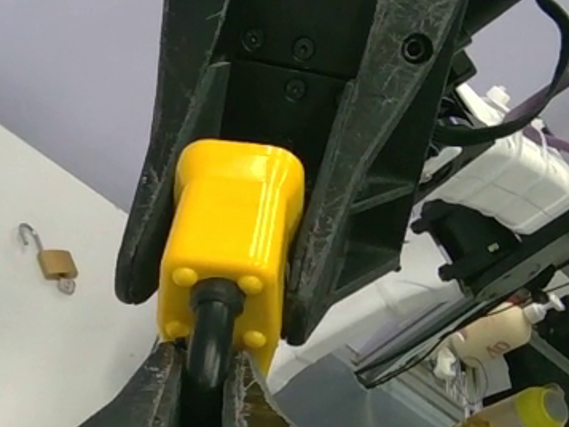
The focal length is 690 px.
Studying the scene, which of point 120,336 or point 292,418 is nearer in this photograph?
point 120,336

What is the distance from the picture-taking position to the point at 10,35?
2.658 ft

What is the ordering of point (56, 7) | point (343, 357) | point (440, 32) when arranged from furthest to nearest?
1. point (343, 357)
2. point (56, 7)
3. point (440, 32)

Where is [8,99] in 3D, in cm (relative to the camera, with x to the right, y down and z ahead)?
(-34.5, -14.2, 85.2)

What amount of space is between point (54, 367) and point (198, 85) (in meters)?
0.546

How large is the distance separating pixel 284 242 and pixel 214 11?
71 mm

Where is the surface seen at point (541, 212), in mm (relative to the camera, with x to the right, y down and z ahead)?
(181, 1, 507)

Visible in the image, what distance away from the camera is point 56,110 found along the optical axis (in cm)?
85.1

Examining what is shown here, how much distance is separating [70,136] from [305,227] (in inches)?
30.38

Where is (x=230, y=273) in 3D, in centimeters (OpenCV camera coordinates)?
(-1.1, 1.2, 13.3)

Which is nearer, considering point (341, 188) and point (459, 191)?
point (341, 188)

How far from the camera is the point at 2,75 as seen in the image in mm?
837

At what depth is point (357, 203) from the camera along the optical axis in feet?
0.580

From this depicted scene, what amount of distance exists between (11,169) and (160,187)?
68.3 centimetres

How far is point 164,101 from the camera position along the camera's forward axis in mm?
169

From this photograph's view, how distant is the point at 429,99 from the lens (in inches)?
7.60

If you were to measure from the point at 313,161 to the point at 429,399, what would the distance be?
905 mm

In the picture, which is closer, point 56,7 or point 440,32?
point 440,32

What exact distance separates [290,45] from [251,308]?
0.311ft

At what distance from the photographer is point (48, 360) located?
64.5 centimetres

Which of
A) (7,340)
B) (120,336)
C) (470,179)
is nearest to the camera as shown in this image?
(470,179)

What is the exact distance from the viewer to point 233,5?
0.626 ft

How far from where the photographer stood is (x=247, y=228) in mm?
138
